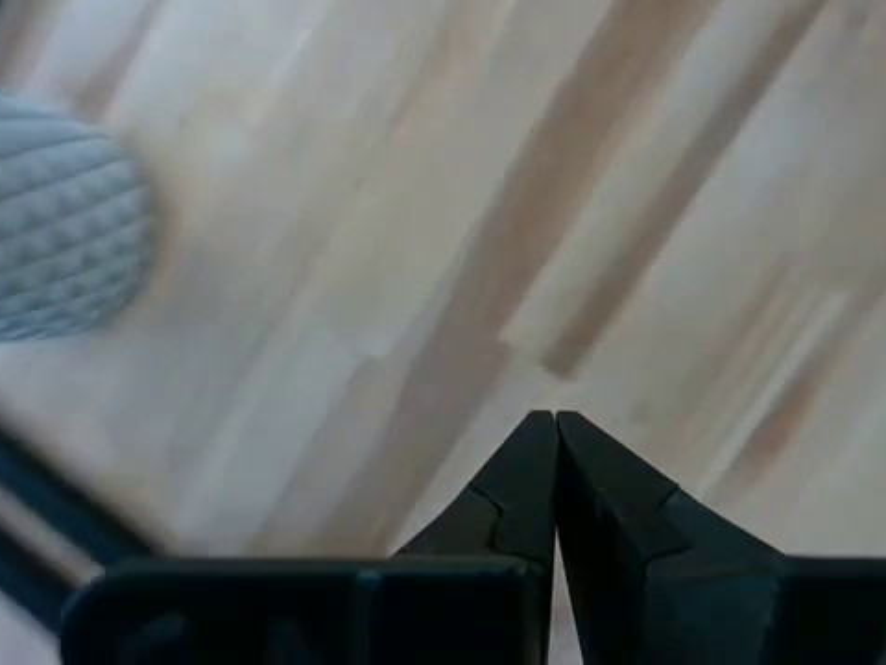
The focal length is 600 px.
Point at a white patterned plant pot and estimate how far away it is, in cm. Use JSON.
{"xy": [30, 194], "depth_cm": 26.6}
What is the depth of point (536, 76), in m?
0.308
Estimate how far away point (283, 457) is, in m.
0.341
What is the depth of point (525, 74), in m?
0.309
